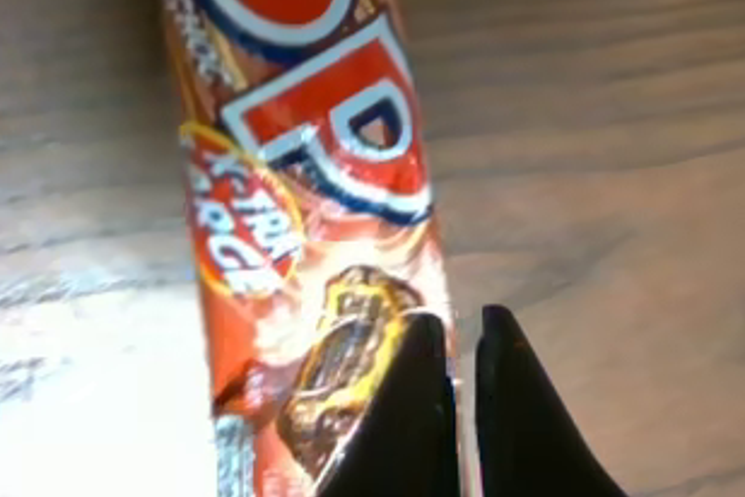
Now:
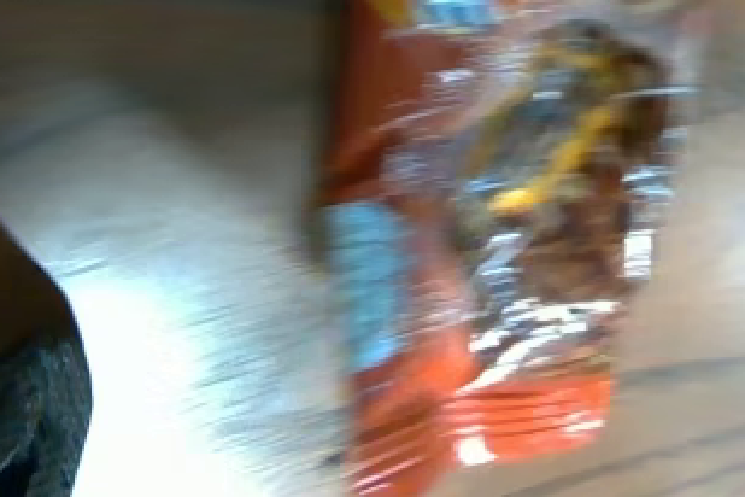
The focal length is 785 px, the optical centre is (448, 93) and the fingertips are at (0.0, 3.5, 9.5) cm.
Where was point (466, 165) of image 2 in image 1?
[296, 383]
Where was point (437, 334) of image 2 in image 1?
out of view
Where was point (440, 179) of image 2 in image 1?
[278, 395]
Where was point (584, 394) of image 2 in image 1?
out of view
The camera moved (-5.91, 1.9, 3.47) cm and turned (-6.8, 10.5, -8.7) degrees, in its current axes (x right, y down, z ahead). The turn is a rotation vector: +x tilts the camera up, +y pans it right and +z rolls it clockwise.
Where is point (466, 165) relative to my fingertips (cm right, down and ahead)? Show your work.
Match in image 1: (296, 383)
Lens distortion: small
Without the rotation = (296, 383) rotated by (6.8, -10.5, 8.7) degrees = (111, 257)
Parallax in x = 111 - 466 = -355 px
Pixels from centre = 111 - 448 = -337 px
Depth = (focal length * move right - pixels from centre * move ahead) / parallax = (785 * (-5.91) - (-337) * 3.47) / (-355) = (-4639.35 - (-1169.39)) / (-355) = -3469.96 / (-355) = 9.8 cm
Right of the camera = (x - centre x) * depth / focal length = (466 - 448) * 9.8 / 785 = 0.2 cm
Down from the camera = (y - centre y) * depth / focal length = (165 - 93) * 9.8 / 785 = 0.9 cm
From the fingertips = (right, down, depth) - fingertips = (0.2, 0.9, 9.8) - (0.0, 3.5, 9.5) = (0.2, -2.6, 0.3) cm
Is that point where the fingertips would close? no
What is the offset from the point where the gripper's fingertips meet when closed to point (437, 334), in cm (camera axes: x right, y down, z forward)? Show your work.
Match in image 1: out of view, so can't triangulate
Estimated depth ≈ 10.1 cm
Right of the camera = (x - centre x) * depth / focal length = (437 - 448) * 10.1 / 785 = -0.1 cm
Down from the camera = (y - centre y) * depth / focal length = (334 - 93) * 10.1 / 785 = 3.1 cm
From the fingertips = (right, down, depth) - fingertips = (-0.1, 3.1, 10.1) - (0.0, 3.5, 9.5) = (-0.1, -0.4, 0.6) cm
Is that point where the fingertips would close? maybe
